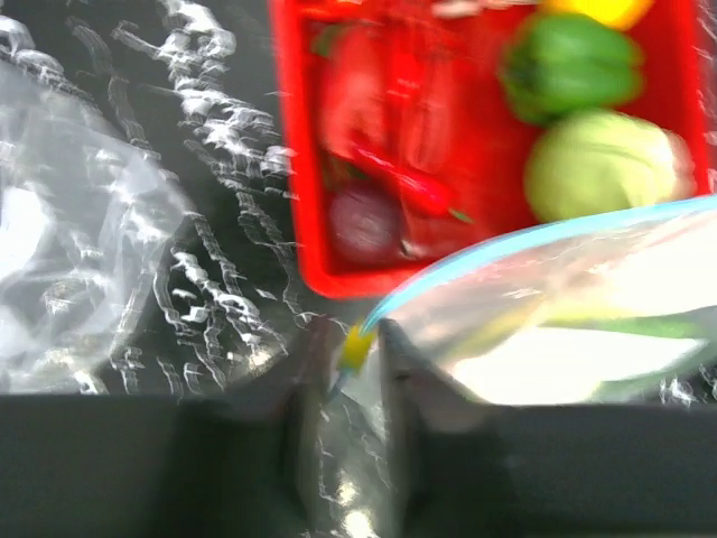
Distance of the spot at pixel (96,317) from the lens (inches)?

about 13.3 inches

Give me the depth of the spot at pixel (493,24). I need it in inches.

about 14.7 inches

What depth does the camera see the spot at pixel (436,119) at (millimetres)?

about 294 millimetres

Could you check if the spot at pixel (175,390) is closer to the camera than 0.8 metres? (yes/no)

yes

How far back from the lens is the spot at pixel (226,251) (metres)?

about 0.370 metres

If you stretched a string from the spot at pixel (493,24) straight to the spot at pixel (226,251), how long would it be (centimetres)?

about 30.1 centimetres

